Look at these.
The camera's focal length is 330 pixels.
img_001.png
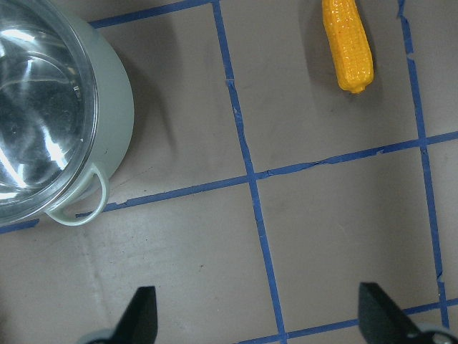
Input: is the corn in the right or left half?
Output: right
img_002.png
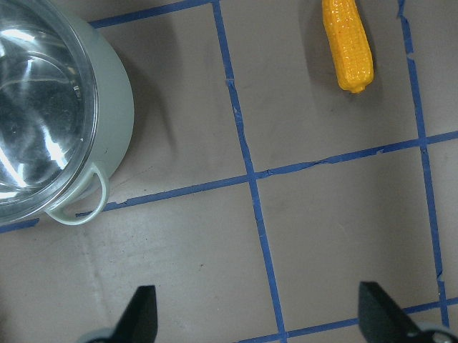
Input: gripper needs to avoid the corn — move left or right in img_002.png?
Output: left
